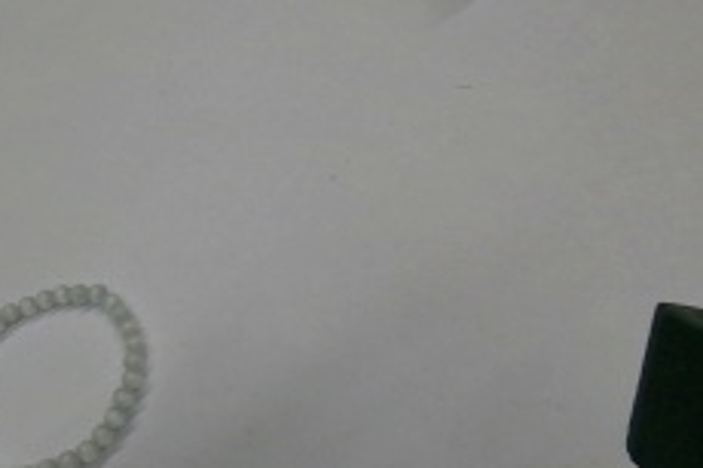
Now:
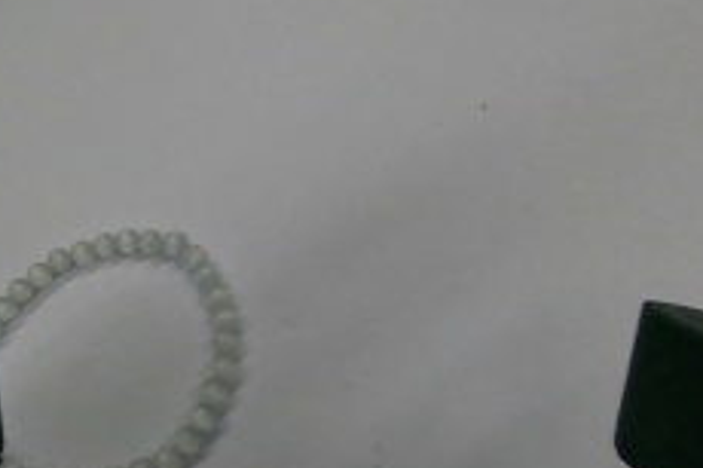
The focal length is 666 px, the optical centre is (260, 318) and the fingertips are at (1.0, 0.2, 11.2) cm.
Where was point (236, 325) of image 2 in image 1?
[143, 349]
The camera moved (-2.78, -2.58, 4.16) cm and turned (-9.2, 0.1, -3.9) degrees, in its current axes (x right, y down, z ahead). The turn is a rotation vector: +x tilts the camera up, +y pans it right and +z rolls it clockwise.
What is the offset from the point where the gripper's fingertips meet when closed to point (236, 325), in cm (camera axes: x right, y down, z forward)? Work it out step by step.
Same point in image 1: (143, 349)
Lens distortion: small
With the camera's turn undone = (143, 349) rotated by (9.2, -0.1, 3.9) degrees = (143, 234)
Disparity in x = 143 - 236 = -93 px
Pixels from centre = 143 - 260 = -117 px
Depth = (focal length × move right - pixels from centre × move ahead) / disparity = (666 × (-2.78) - (-117) × 4.16) / (-93) = (-1851.48 - (-486.72)) / (-93) = -1364.76 / (-93) = 14.7 cm
Right of the camera = (x - centre x) × depth / focal length = (236 - 260) × 14.7 / 666 = -0.5 cm
Down from the camera = (y - centre y) × depth / focal length = (325 - 318) × 14.7 / 666 = 0.2 cm
Offset = (right, down, depth) - fingertips = (-0.5, 0.2, 14.7) - (1.0, 0.2, 11.2) = (-1.5, 0.0, 3.5) cm
Between the fingers? no
